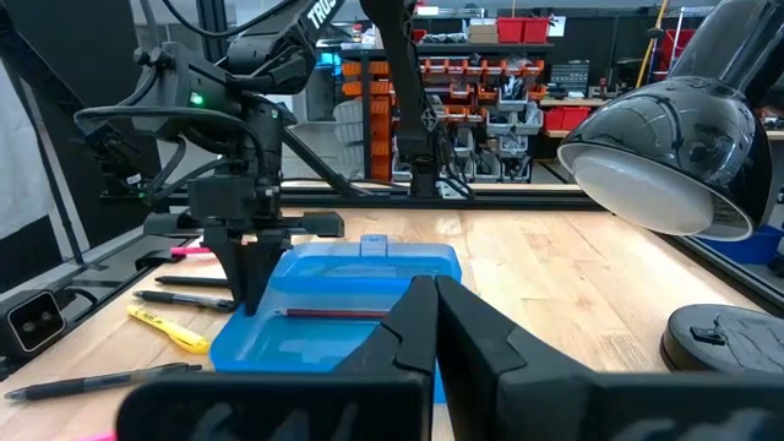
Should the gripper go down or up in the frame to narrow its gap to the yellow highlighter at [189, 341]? down
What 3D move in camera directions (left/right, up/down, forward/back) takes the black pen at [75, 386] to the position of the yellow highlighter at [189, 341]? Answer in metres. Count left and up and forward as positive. [-0.067, +0.022, +0.052]
